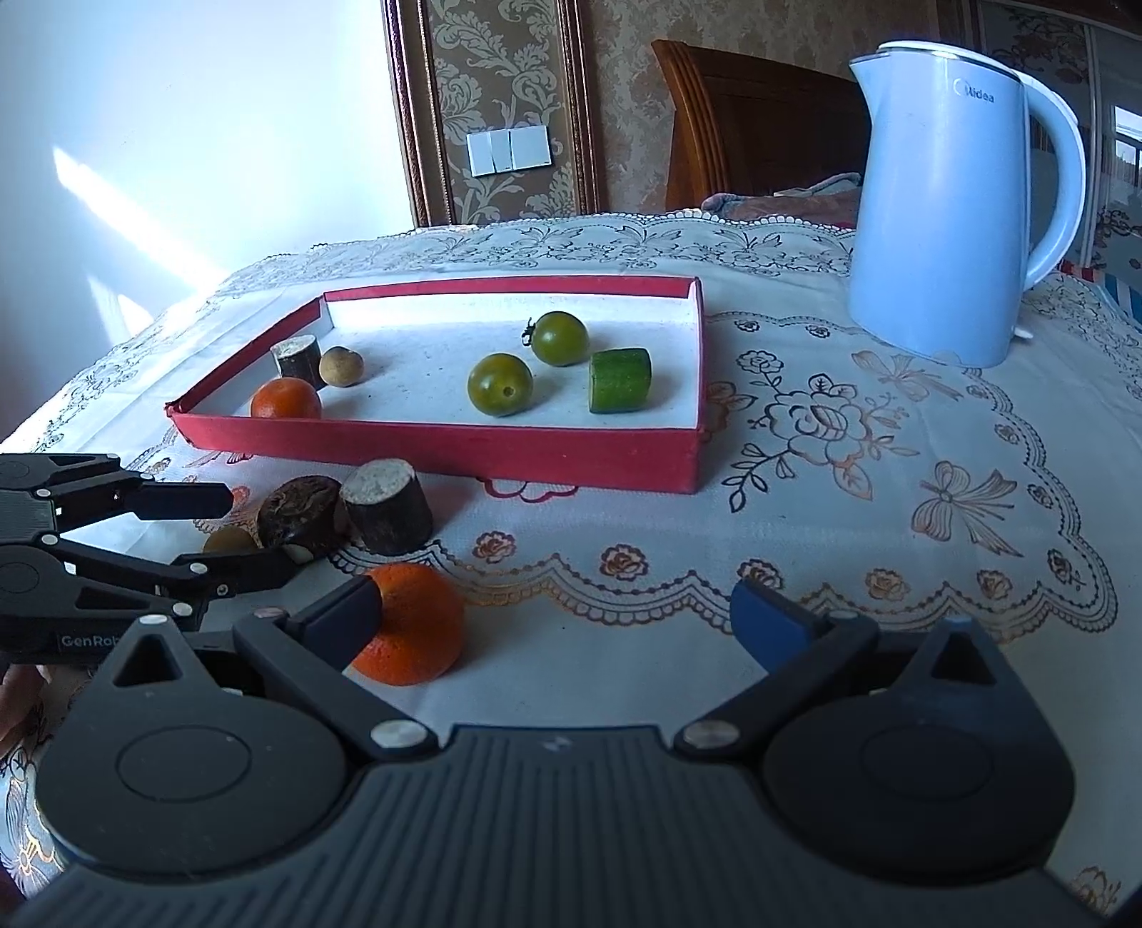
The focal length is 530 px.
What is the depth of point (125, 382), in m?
0.422
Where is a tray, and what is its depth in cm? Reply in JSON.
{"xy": [422, 333], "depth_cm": 39.0}
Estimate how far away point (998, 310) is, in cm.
27.3
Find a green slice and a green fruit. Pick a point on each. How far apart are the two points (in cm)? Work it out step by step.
Green slice: pixel (620, 372), depth: about 25.6 cm
Green fruit: pixel (497, 381), depth: about 26.4 cm
Offset in the image plane: about 6.1 cm
Depth offset = 26.4 - 25.6 = 0.8 cm
Distance = sqrt(offset in the image plane^2 + depth offset^2) = sqrt(6.1^2 + 0.8^2) = 6.2 cm
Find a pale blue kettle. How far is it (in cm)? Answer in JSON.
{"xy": [946, 262], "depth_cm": 27.5}
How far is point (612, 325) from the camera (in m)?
0.363
